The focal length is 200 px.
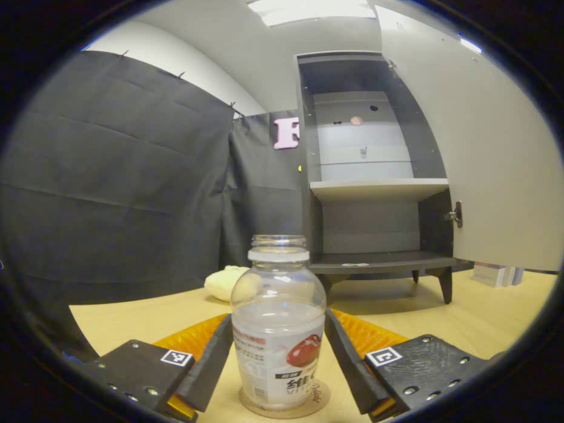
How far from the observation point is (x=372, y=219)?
2.039 ft

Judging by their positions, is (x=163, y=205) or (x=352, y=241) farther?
(x=163, y=205)

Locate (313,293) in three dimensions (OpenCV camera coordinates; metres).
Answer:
(0.019, 0.056, 0.108)

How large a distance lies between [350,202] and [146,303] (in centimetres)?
69.2

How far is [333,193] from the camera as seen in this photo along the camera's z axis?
0.467 metres

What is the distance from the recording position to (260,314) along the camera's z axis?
0.095 m

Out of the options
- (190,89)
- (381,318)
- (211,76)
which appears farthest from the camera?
(211,76)

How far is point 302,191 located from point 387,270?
27.1 centimetres

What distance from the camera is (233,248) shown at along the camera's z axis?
3.704ft

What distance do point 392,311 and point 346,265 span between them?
0.195m

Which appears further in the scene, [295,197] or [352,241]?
[295,197]

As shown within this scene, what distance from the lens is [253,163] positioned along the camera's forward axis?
1.241 metres

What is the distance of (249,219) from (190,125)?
31.27 inches

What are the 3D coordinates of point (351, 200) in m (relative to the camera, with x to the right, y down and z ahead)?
(0.212, -0.040, 0.568)

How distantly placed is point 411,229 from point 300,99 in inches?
23.33

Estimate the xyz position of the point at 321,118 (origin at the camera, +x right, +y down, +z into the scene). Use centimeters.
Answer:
(17.1, -45.0, 72.6)

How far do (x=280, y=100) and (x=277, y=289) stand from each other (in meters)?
3.449

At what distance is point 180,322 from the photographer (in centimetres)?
29.8

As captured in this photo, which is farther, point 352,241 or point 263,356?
point 352,241

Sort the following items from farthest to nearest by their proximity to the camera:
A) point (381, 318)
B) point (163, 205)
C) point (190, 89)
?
point (190, 89) > point (163, 205) > point (381, 318)

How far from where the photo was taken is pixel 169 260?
833 mm

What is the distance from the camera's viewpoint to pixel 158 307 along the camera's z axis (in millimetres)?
347

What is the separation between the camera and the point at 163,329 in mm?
248
